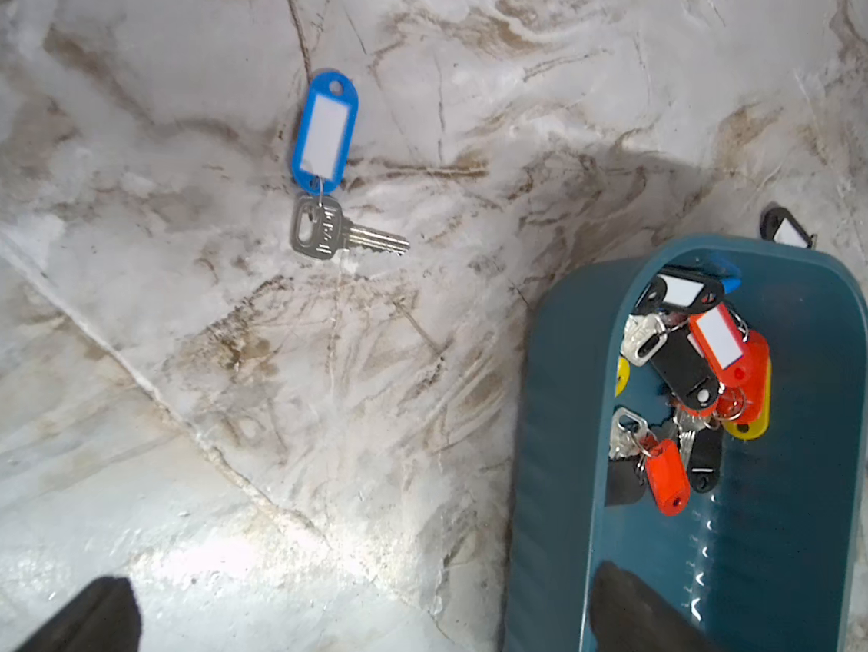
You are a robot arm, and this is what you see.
Nudging the orange-red tag at x=666, y=474 sideways with fingers on its right side in the camera's view: toward the gripper or away from the gripper?
=> Toward the gripper.
In this photo, which edge of the blue-tag key at x=322, y=131 faces toward the orange-red tag at x=666, y=474: right or left?
=> Right.
